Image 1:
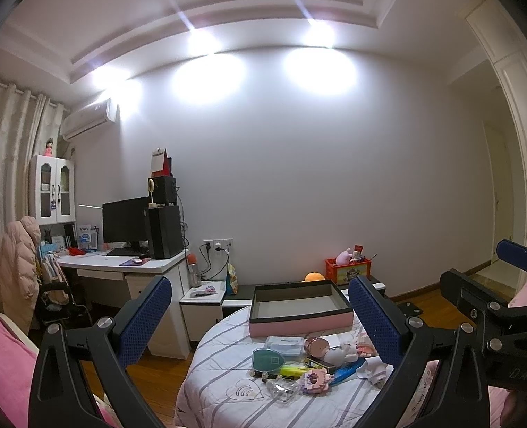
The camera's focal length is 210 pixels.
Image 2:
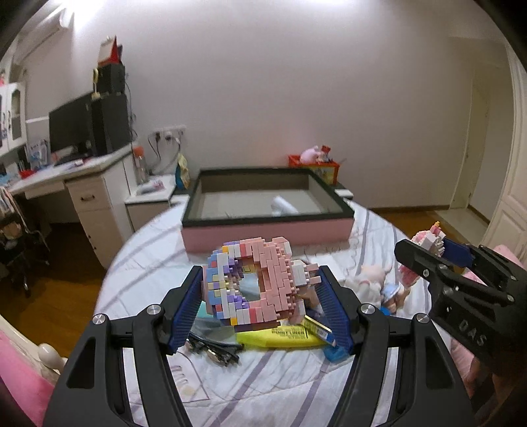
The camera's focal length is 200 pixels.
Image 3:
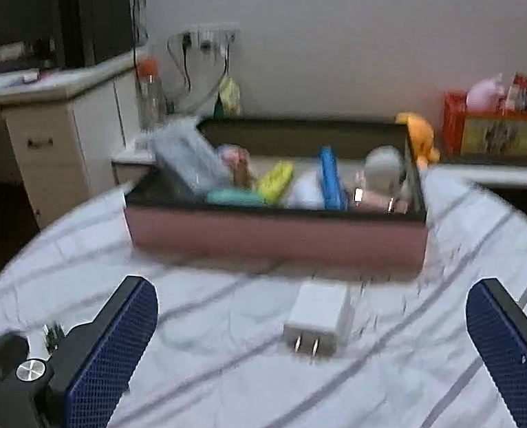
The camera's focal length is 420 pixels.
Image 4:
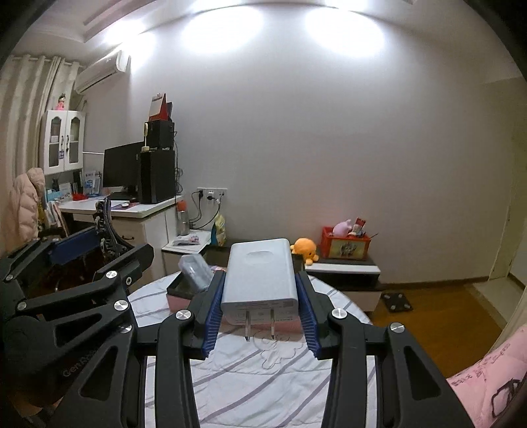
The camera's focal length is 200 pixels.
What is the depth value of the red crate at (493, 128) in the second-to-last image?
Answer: About 1.17 m
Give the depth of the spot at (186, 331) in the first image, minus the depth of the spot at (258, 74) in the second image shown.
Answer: 0.19 m
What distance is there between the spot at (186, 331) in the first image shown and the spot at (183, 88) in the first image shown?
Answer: About 2.05 m
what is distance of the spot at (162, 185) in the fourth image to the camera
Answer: About 1.30 m
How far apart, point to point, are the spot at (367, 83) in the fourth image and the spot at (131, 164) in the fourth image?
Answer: About 1.95 m
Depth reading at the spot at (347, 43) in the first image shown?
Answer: About 1.50 m
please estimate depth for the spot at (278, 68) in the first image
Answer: About 1.62 m
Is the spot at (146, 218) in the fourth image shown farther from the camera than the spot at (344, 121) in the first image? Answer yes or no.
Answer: No
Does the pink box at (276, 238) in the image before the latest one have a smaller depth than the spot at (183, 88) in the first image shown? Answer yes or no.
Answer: Yes
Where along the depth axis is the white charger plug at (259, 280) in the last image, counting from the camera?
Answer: About 0.10 m
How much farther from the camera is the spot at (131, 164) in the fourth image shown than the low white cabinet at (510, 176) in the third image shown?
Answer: 0.23 m
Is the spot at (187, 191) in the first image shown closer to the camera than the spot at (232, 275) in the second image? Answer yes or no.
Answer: No
